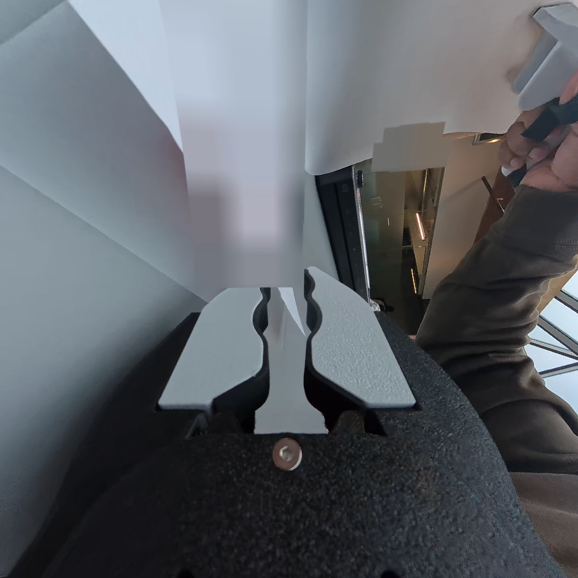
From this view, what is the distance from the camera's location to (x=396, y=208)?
188.04 inches

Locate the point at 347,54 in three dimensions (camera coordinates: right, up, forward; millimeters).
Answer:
(48, 192, 198)

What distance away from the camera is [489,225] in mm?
4514

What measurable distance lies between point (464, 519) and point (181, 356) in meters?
0.075

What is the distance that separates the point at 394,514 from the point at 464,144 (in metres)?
4.974

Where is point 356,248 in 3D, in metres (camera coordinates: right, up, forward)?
(0.150, 0.089, 0.536)

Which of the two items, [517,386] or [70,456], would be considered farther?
[517,386]

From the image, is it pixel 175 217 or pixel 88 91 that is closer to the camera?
pixel 88 91

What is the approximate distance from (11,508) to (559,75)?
0.422 meters

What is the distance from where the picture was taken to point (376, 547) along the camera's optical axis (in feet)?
0.126

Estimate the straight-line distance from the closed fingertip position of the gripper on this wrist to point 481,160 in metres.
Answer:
5.133

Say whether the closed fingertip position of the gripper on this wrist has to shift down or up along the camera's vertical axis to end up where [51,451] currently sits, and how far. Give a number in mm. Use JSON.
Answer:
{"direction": "down", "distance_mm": 56}

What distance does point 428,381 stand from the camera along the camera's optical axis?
6.8cm

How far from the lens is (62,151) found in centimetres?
7.7

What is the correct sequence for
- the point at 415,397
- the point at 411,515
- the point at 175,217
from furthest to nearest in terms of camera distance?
the point at 175,217
the point at 415,397
the point at 411,515

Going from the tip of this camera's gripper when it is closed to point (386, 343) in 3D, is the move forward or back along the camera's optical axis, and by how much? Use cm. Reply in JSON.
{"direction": "back", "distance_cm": 6.4}

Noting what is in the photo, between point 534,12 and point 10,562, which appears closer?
point 10,562

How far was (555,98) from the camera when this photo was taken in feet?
0.746

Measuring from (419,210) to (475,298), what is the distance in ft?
17.010

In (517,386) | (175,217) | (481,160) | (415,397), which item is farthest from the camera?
(481,160)

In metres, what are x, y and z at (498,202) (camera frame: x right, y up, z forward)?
(3.081, 1.278, 3.569)

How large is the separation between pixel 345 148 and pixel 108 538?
1.084 feet

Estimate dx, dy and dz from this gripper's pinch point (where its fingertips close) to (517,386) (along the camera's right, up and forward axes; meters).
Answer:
(0.324, -0.148, 0.199)

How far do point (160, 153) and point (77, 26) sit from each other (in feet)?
0.139

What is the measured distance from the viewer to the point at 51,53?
0.076 m

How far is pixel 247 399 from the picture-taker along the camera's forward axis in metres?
0.070

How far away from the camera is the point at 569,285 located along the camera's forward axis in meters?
4.055
